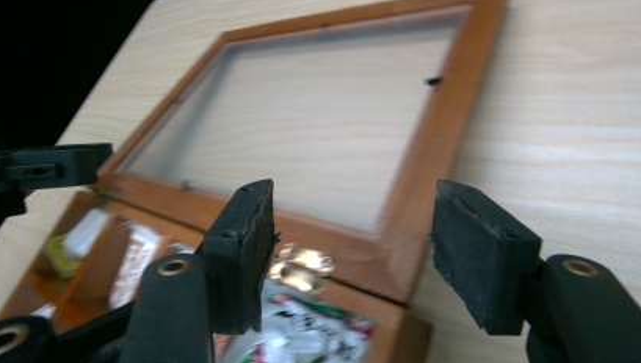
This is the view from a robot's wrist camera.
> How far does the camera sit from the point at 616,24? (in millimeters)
~168 mm.
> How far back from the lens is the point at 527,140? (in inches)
~6 in.
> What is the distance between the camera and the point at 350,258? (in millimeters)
~126 mm.
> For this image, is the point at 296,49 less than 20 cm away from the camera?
No.
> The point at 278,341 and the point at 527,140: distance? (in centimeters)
~15 cm.
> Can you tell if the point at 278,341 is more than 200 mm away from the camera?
No.
